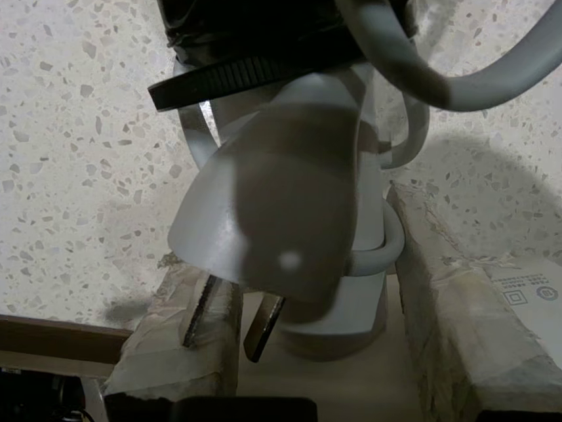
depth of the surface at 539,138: 16.9 centimetres
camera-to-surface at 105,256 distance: 17.1 centimetres
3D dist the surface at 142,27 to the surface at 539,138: 15.8 centimetres
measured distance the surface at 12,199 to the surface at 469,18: 18.4 centimetres
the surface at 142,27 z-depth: 15.0 centimetres
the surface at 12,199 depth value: 16.4 centimetres
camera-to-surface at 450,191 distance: 17.2 centimetres
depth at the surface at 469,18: 15.1 centimetres
